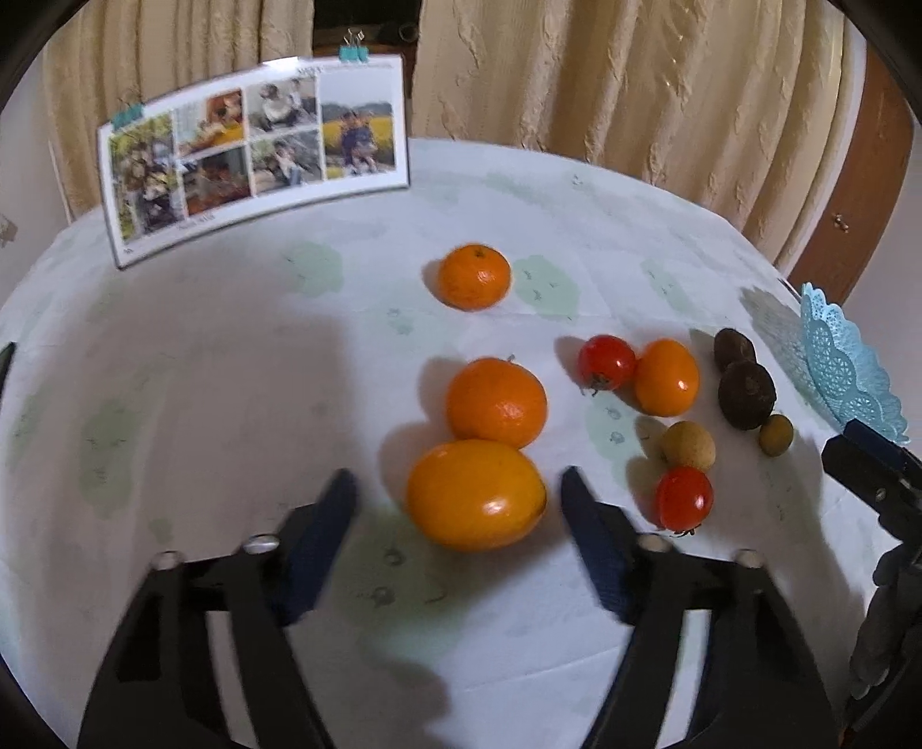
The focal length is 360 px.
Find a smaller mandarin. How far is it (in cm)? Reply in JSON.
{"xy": [475, 276], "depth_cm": 17.8}
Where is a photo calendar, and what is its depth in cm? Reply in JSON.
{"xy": [253, 153], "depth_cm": 21.7}
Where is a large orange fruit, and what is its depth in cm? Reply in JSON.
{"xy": [476, 494], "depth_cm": 9.7}
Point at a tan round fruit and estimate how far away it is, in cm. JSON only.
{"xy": [688, 445], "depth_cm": 13.2}
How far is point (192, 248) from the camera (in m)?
0.219
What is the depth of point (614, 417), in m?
0.161
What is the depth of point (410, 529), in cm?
11.9
